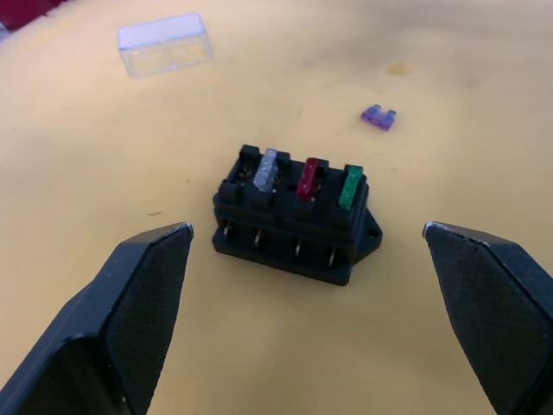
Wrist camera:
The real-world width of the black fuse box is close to 1.9 inches.
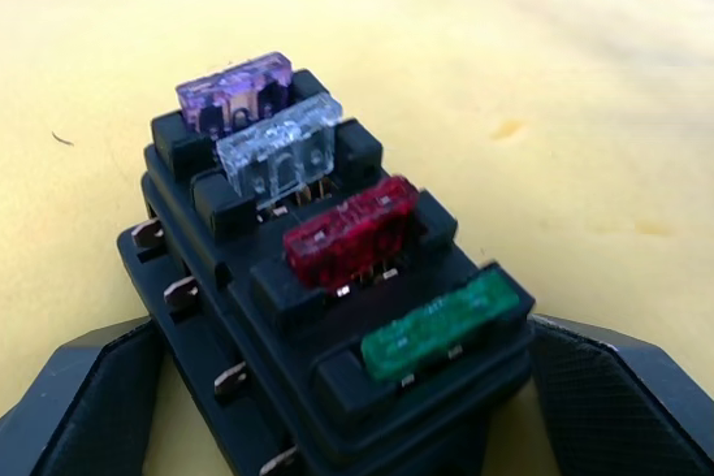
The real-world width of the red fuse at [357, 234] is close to 0.4 inches.
